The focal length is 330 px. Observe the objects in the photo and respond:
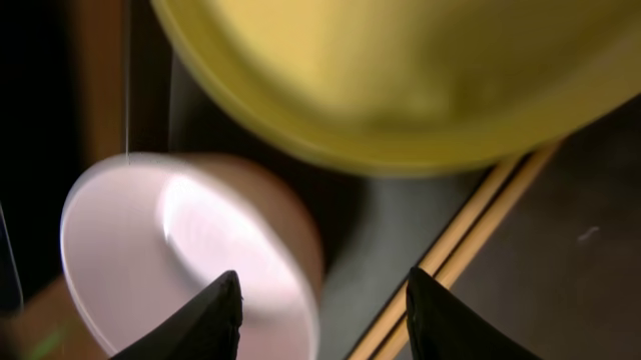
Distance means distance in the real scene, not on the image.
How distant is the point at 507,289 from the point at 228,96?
0.14 m

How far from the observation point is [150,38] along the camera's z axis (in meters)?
0.15

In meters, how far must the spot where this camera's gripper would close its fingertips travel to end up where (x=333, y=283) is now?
0.07

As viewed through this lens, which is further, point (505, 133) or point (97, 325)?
point (97, 325)

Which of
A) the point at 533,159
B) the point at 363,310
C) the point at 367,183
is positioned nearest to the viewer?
the point at 533,159

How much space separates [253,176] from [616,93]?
127 mm

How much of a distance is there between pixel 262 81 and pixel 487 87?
0.08 m

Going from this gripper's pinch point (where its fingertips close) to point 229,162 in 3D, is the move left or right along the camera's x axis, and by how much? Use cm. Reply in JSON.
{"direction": "left", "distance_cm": 4.0}

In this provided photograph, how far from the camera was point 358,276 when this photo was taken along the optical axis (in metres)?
0.16

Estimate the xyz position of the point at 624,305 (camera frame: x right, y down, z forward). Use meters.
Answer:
(0.118, 0.049, 0.124)

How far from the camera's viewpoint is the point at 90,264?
151 millimetres

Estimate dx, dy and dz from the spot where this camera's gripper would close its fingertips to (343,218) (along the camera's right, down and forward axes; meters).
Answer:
(0.012, -0.017, 0.054)

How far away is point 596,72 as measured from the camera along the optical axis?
0.10 m

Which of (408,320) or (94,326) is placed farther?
(94,326)

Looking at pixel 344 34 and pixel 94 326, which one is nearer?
pixel 344 34

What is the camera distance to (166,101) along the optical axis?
15.7 cm

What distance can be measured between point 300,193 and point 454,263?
73 mm

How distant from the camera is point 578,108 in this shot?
0.10 meters

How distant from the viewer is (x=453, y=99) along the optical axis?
0.12 meters

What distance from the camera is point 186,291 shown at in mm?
180

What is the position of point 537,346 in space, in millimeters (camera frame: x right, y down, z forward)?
(96, 74, 141)

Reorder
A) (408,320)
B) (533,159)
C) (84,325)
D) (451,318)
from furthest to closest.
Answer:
(84,325) → (533,159) → (408,320) → (451,318)

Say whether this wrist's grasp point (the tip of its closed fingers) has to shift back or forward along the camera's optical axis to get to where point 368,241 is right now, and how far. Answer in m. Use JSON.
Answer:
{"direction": "forward", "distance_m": 0.054}

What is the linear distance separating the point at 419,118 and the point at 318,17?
0.05m

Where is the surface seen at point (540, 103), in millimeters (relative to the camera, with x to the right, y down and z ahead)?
(73, -25, 105)

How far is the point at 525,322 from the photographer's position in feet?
0.46

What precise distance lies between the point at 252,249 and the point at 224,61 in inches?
3.53
